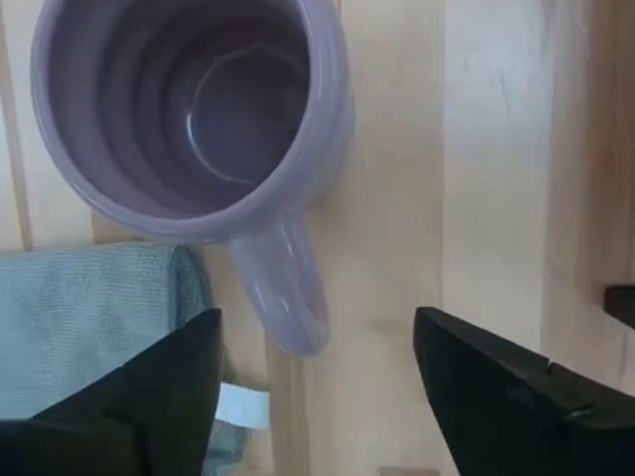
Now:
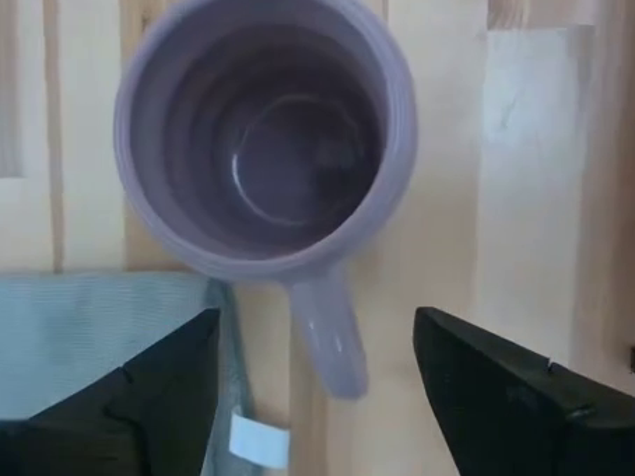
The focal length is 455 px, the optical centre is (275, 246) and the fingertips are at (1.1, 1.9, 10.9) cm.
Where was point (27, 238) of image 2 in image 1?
out of view
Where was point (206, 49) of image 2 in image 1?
[126, 4]
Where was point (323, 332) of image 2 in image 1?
[268, 289]
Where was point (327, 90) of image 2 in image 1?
[278, 38]
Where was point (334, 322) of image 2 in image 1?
[279, 278]
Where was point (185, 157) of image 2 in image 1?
[125, 119]
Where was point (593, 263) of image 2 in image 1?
[564, 205]
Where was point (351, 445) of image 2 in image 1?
[330, 402]
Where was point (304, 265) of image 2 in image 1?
[238, 219]
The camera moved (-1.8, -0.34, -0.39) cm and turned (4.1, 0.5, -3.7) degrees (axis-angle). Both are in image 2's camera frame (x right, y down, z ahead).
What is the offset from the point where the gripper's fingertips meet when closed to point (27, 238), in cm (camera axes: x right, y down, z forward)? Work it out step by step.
Match in image 1: out of view, so can't triangulate
Depth ~ 25.0 cm
Right of the camera ~ -13.8 cm
Down from the camera ~ -0.4 cm
Offset = (right, down, depth) - fingertips = (-13.8, -0.4, 25.0) - (1.1, 1.9, 10.9) = (-14.9, -2.3, 14.1) cm
Would the fingertips close on that exact spot? no
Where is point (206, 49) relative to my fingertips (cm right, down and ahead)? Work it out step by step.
Match in image 1: (126, 4)
Lens distortion: small
With the camera's turn undone = (126, 4) rotated by (-4.1, -0.5, 3.7) degrees = (141, 35)
Shift in x = 141 - 206 = -65 px
Pixels from centre = 141 - 275 = -134 px
Depth = (focal length * move right - pixels from centre * move ahead) / shift = (455 * (-1.8) - (-134) * (-0.39)) / (-65) = (-819 - 52.26) / (-65) = -871.26 / (-65) = 13.4 cm
Right of the camera = (x - centre x) * depth / focal length = (206 - 275) * 13.4 / 455 = -2.0 cm
Down from the camera = (y - centre y) * depth / focal length = (49 - 246) * 13.4 / 455 = -5.8 cm
Offset = (right, down, depth) - fingertips = (-2.0, -5.8, 13.4) - (1.1, 1.9, 10.9) = (-3.1, -7.7, 2.5) cm
Would the fingertips close on that exact spot? no
